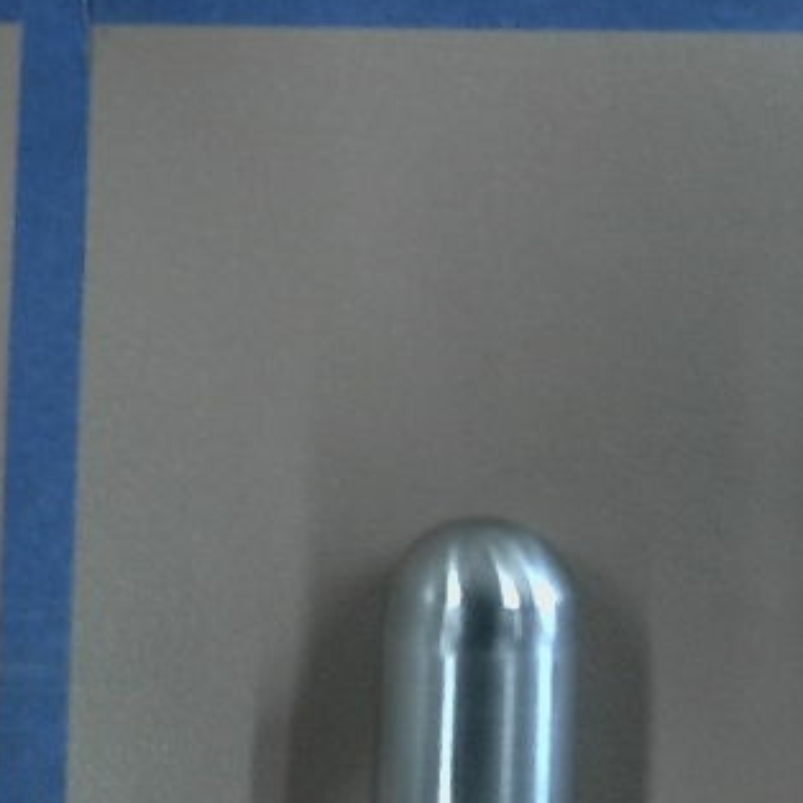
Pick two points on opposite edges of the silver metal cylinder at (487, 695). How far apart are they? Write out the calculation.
Physical span ≈ 2.4 cm
Opposite edges: (382, 690), (574, 700)
Apparent span = √((574 − 382)² + (700 − 690)²) = 192 px
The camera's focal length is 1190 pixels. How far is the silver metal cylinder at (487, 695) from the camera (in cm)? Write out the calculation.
Depth = focal length × physical span ÷ apparent span = 1190 × 2.4 ÷ 192 = 14.9 cm
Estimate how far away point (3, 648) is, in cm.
16.0
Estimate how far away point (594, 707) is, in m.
0.159
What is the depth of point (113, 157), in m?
0.164
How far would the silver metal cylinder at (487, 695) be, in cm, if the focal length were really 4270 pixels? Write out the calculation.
Depth = focal length × physical span ÷ apparent span = 4270 × 2.4 ÷ 192 = 53.4 cm
